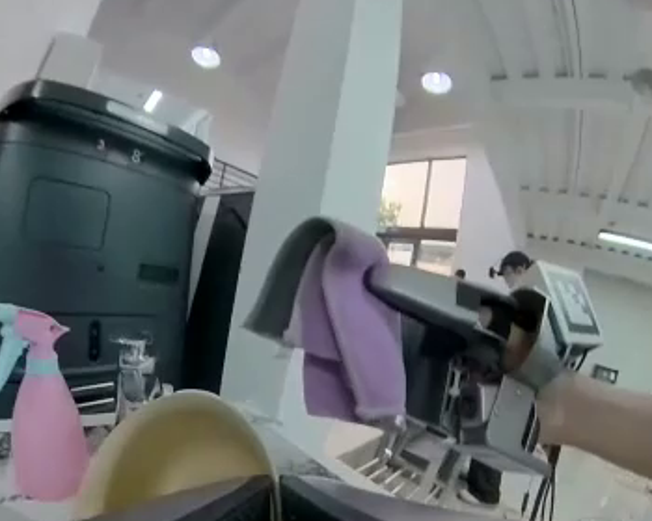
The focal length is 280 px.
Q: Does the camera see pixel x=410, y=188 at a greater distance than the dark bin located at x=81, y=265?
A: Yes
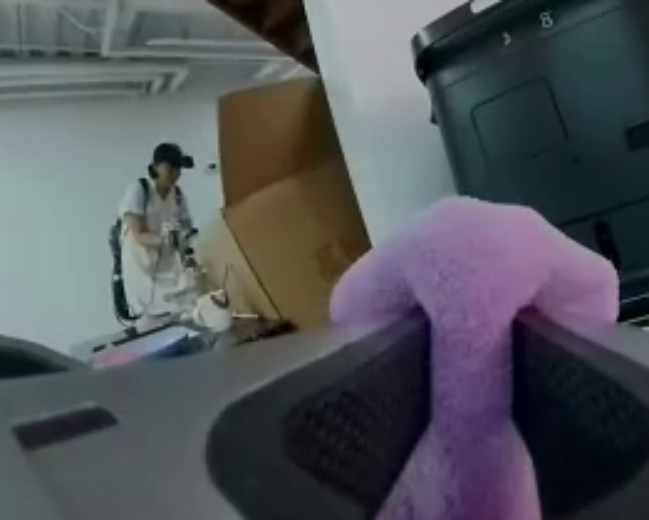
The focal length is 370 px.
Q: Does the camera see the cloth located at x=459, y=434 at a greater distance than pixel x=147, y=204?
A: No
